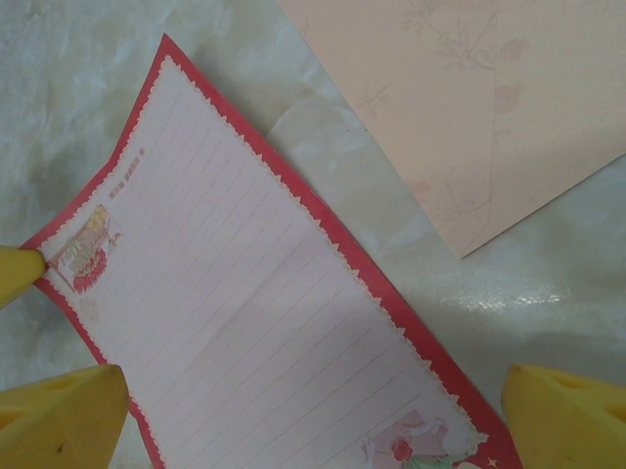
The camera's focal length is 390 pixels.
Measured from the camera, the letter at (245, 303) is 17.9 cm away.
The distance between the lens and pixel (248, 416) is 17.4 cm.
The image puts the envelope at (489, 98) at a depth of 12.2 cm.
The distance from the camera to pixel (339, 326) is 14.9 cm.
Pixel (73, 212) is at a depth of 24.8 cm.
